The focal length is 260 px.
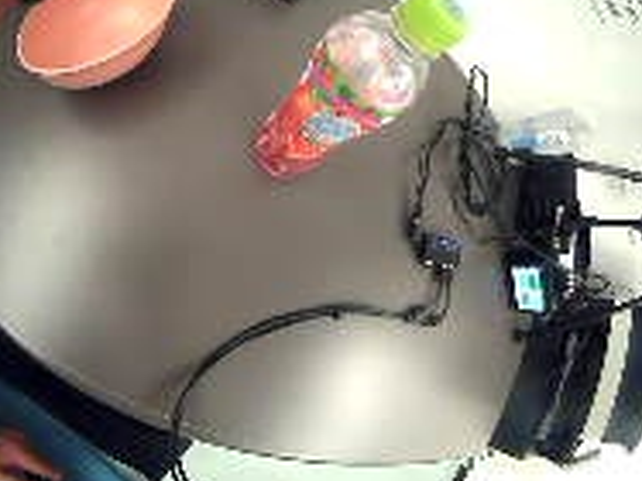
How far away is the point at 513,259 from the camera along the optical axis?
484mm

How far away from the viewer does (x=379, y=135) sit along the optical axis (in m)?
0.340

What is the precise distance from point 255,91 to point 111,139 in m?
0.155

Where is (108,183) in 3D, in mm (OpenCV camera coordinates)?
(-188, -49, 186)

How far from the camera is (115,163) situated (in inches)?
7.45

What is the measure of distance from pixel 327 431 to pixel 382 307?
18.2cm

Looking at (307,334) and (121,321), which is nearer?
(121,321)

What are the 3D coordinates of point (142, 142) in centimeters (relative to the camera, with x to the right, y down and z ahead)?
(-16.6, -9.0, 20.2)

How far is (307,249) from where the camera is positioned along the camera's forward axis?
28.5cm

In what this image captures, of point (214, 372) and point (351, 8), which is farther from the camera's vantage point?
point (351, 8)

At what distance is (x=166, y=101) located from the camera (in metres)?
0.213

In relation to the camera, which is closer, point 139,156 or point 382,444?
point 139,156

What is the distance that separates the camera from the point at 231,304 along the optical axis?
9.61 inches

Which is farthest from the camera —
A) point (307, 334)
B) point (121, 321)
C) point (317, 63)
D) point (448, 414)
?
point (448, 414)

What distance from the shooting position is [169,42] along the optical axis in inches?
8.23

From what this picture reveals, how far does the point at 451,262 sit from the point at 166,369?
1.298 feet

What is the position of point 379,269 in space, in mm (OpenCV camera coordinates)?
(76, 38, 332)

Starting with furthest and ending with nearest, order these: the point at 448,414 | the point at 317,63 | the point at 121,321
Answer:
1. the point at 448,414
2. the point at 121,321
3. the point at 317,63

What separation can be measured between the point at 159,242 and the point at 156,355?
0.105 m

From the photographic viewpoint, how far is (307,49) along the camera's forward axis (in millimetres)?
286

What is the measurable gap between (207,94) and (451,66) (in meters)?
0.504

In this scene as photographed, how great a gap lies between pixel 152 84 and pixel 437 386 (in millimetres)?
582

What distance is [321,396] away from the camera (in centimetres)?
28.9
